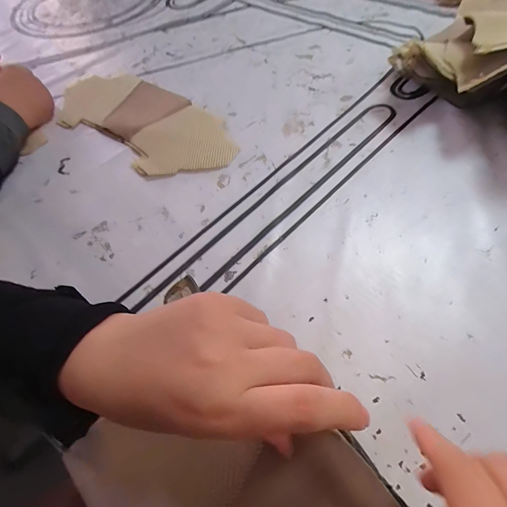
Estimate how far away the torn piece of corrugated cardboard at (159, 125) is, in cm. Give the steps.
Edges: (75, 82), (221, 167)
True size ≈ 25.3 cm
Size in the image = √((221 − 75)² + (167 − 82)²) = 169 px
Focal length ≈ 320 px
Distance from the camera = focal length × true size ÷ size in the image = 320 × 25.3 ÷ 169 = 47.9 cm
